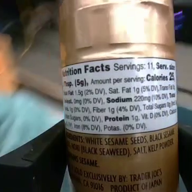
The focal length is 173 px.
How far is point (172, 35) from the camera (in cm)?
8.2
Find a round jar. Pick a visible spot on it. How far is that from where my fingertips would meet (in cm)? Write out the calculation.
Where the fingertips would meet: at (121, 125), depth ≈ 10.9 cm
Round jar: at (117, 96), depth ≈ 7.0 cm
Forward = object depth − fingertip depth = 7.0 − 10.9 = -3.9 cm
Right of the fingertips ≈ -0.5 cm
Down from the fingertips ≈ -1.8 cm
Total distance = √(forward² + right² + down²) = √((-3.9)² + (-0.5)² + (-1.8)²) = 4.3 cm
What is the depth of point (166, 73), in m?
0.08
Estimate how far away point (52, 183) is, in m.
0.07
